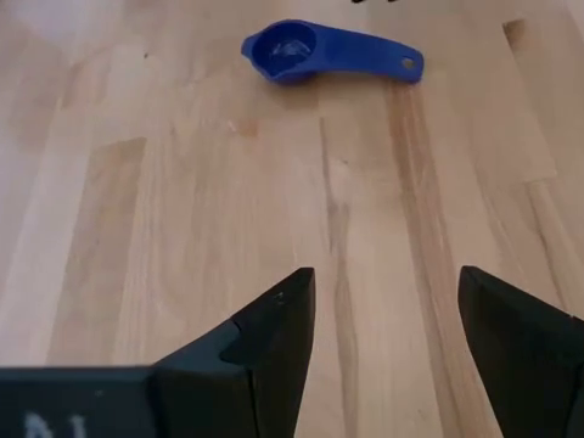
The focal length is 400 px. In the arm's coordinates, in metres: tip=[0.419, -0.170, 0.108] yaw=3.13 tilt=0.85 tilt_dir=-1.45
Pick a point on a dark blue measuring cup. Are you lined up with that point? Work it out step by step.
Dark blue measuring cup: at (296, 49)
Going straight down, the gripper lands at: (404, 355)
Gap right in the picture ≈ -0.064 m
Gap up in the picture ≈ 0.212 m
Picture right, in the arm's axes = (cos(yaw), sin(yaw)) = (cos(3.13), sin(3.13)) = (-1.000, 0.012)
Picture up, in the arm's axes = (-sin(yaw), cos(yaw)) = (-0.012, -1.000)
Move = gap right * picture right + gap up * picture up = -0.064 * (-1.000, 0.012) + 0.212 * (-0.012, -1.000) = (0.061, -0.213) m
Target = tip + move = (0.419, -0.170) + (0.061, -0.213) = (0.480, -0.383) m
Distance to move = sqrt(0.061^2 + (-0.213)^2) = 0.222 m
Lined up (within 0.02 m)? 0.222 >= 0.02, so no
